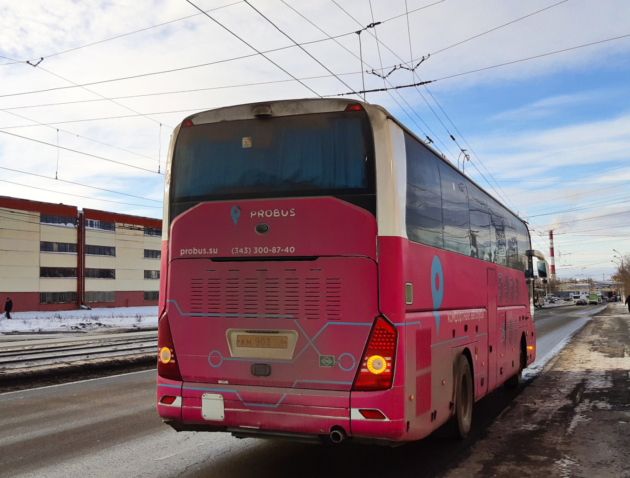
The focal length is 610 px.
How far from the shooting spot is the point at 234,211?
5547 mm

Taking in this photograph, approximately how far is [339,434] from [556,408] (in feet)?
17.5

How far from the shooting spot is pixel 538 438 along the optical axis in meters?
6.97

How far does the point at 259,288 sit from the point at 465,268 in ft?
10.00

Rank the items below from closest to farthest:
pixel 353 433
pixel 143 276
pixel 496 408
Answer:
pixel 353 433
pixel 496 408
pixel 143 276

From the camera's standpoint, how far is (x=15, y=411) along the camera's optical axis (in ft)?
27.4

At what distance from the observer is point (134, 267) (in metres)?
70.6

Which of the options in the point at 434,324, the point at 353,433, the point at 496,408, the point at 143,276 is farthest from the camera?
the point at 143,276

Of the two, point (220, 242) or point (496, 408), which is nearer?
point (220, 242)

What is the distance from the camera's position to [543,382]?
38.9 ft

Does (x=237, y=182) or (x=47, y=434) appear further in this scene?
(x=47, y=434)

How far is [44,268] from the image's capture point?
60031 mm

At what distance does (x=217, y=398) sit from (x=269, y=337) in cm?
71

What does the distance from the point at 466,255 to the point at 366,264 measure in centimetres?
276

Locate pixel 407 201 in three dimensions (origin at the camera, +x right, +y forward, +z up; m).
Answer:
(0.83, 5.50, 0.34)

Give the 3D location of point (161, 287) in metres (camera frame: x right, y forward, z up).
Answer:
(-1.48, 5.90, -0.46)

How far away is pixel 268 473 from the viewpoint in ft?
18.1

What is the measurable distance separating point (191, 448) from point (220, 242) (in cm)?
234

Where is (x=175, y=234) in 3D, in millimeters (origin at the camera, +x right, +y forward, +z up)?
(-1315, 5766, 42)

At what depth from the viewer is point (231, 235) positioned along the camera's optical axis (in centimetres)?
551

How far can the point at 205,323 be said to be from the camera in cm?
554

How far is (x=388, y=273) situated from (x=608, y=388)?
7695 mm

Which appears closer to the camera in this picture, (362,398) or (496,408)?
(362,398)
